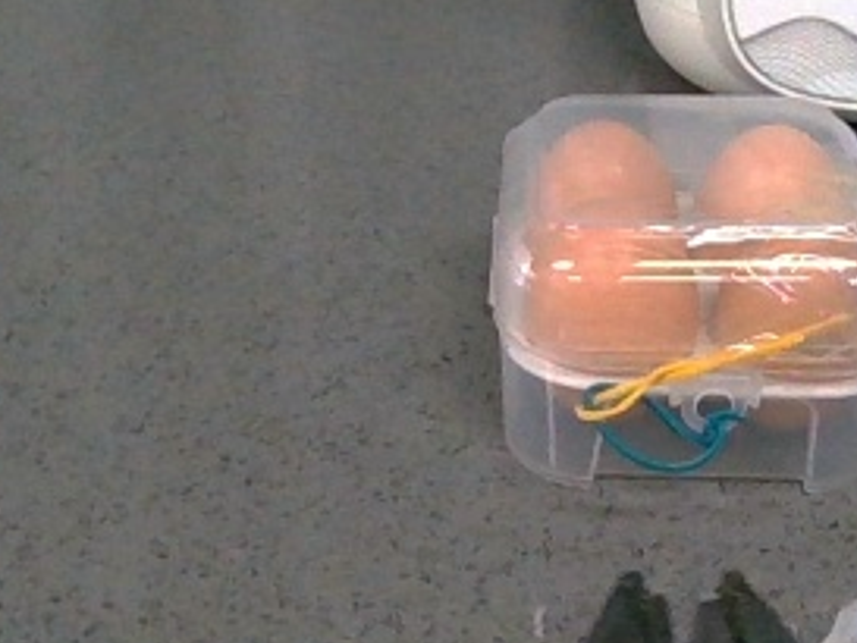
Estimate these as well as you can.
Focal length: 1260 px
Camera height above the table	19.5 cm
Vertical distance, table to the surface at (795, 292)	5.5 cm
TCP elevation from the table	12.3 cm
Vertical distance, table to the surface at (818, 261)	6.0 cm
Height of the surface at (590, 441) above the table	1.5 cm
